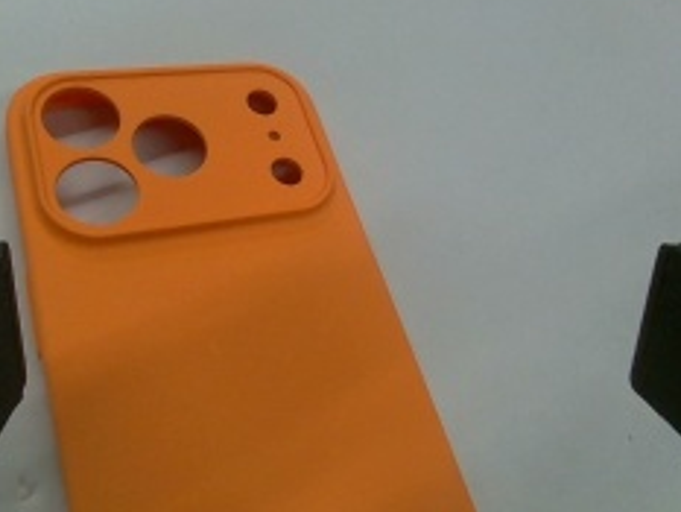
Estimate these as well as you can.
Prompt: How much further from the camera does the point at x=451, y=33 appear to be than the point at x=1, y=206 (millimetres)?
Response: About 82 millimeters.

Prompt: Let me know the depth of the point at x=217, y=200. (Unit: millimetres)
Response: About 139 millimeters.

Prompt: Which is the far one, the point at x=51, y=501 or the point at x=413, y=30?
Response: The point at x=413, y=30.

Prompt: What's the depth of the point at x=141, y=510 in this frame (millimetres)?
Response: About 108 millimeters.

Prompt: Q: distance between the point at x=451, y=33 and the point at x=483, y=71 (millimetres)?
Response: About 17 millimeters.

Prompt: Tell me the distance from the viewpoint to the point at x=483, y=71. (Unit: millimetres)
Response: About 211 millimeters.

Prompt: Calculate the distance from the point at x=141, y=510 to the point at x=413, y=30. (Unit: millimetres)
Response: About 166 millimeters.

